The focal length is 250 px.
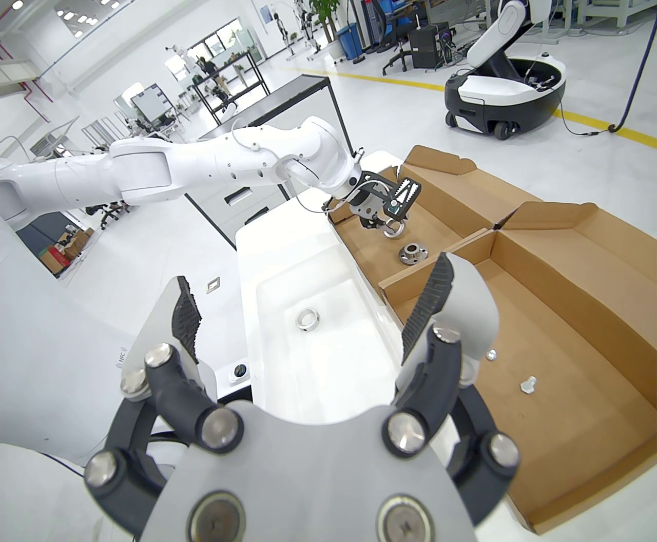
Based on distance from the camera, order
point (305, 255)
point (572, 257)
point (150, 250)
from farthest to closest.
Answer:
point (150, 250), point (305, 255), point (572, 257)

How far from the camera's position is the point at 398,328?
1.375 feet

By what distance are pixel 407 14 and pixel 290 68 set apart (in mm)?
2477

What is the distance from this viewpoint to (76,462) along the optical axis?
0.360 m

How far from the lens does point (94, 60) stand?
429.7cm

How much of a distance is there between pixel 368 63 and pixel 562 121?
3502mm

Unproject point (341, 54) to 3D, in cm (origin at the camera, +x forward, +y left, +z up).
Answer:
(451.0, -45.8, 391.6)

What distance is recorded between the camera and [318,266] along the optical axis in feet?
1.675

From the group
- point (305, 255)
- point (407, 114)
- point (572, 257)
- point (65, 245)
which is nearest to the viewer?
point (572, 257)

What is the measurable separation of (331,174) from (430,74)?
133.18 inches

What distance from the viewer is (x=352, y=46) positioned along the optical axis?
14.035 feet

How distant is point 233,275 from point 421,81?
9.750 feet

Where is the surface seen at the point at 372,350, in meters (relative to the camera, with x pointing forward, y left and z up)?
(0.417, -0.092, -0.149)

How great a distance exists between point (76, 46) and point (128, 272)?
4999mm

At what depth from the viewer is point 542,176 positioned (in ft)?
4.301

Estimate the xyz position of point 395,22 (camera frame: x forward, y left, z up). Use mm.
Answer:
(3204, -1089, 3294)

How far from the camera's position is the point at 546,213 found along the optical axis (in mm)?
406

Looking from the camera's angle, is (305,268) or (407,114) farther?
(407,114)

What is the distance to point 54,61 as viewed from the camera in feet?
13.617

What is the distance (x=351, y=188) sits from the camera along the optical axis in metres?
0.450

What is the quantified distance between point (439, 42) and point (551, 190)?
260.1 cm

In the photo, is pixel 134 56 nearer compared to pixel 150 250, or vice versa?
pixel 150 250

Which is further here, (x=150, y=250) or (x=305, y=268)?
(x=150, y=250)
